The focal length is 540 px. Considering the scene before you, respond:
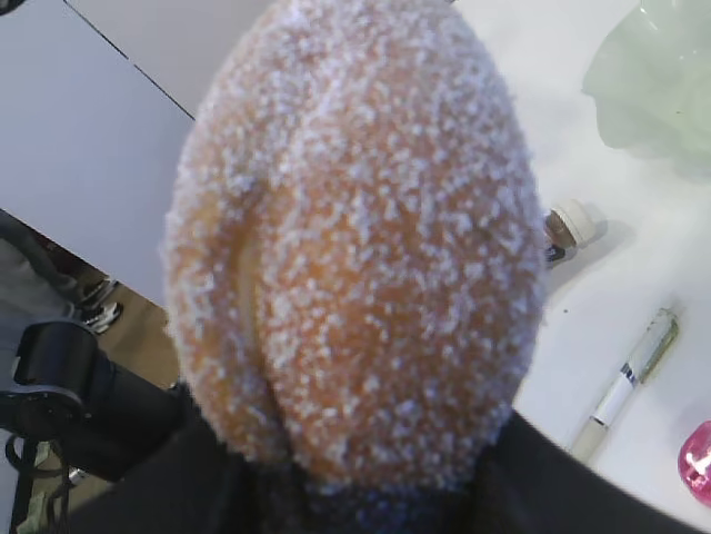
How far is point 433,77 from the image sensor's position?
0.222 feet

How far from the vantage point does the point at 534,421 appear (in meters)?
0.37

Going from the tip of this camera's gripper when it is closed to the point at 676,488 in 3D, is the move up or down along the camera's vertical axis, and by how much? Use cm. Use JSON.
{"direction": "down", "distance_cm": 10.7}

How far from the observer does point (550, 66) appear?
57.0 centimetres

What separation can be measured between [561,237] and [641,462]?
0.507 ft

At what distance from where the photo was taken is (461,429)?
2.79 inches

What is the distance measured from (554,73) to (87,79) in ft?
3.46

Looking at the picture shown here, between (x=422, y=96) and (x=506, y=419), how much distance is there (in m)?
0.05

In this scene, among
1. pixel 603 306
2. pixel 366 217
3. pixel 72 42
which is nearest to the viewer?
pixel 366 217

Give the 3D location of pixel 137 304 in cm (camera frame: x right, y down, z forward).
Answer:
(-103.7, 27.6, 258.2)

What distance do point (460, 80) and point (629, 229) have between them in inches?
15.31

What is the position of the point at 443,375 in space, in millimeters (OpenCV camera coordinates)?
(11, 16, 67)

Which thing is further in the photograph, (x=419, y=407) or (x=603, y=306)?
(x=603, y=306)

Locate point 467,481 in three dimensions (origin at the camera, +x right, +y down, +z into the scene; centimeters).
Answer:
(1.6, 3.4, 7.9)

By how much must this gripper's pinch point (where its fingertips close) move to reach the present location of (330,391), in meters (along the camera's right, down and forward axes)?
(-0.002, -0.008, -0.055)

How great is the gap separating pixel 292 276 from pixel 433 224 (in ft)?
0.06

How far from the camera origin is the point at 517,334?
0.226ft

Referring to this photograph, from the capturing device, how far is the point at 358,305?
64 mm

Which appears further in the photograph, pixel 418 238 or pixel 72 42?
pixel 72 42

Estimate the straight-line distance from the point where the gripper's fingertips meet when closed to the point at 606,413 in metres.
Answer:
0.27

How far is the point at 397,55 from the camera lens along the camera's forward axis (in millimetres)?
68

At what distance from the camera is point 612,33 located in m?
0.46

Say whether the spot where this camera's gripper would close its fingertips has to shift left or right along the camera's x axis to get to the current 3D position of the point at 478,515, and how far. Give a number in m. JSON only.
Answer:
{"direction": "right", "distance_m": 0.018}

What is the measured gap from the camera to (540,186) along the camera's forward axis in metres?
0.49

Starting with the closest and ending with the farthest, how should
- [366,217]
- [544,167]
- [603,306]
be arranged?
[366,217] → [603,306] → [544,167]

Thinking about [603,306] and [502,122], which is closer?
[502,122]
